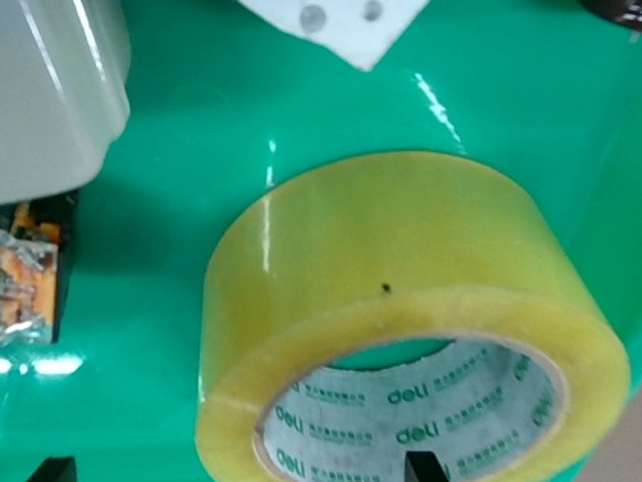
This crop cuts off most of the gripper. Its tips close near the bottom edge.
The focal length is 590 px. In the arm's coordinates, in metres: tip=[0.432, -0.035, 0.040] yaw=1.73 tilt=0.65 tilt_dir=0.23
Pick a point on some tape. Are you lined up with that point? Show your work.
Tape: at (406, 333)
Going straight down, the gripper lands at: (243, 457)
Gap right in the picture ≈ 0.040 m
Gap up in the picture ≈ 0.050 m
Picture right, in the arm's axes = (cos(yaw), sin(yaw)) = (cos(1.73), sin(1.73)) = (-0.159, 0.987)
Picture up, in the arm's axes = (-sin(yaw), cos(yaw)) = (-0.987, -0.159)
Move = gap right · picture right + gap up · picture up = 0.040 · (-0.159, 0.987) + 0.050 · (-0.987, -0.159) = (-0.056, 0.032) m
Goal = tip + move = (0.432, -0.035) + (-0.056, 0.032) = (0.376, -0.003) m
Length of the move = √((-0.056)² + 0.032²) = 0.064 m
Lined up (within 0.02 m)? 0.064 ≥ 0.02, so no
